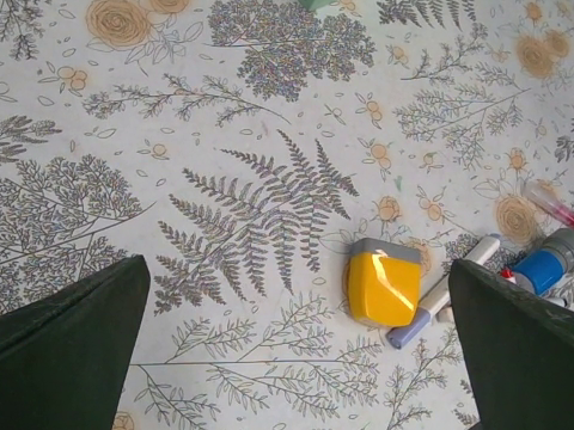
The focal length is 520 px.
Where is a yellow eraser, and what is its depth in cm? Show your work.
Location: (384, 278)
Opposite edges: (379, 325), (388, 243)
Span in the image = √((388 − 379)² + (325 − 243)²) = 82 px
Physical span ≈ 5.2 cm
Depth = focal length × physical span ÷ span in the image = 520 × 5.2 ÷ 82 = 33.0 cm
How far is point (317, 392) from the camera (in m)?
0.31
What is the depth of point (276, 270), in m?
0.32
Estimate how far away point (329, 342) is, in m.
0.32
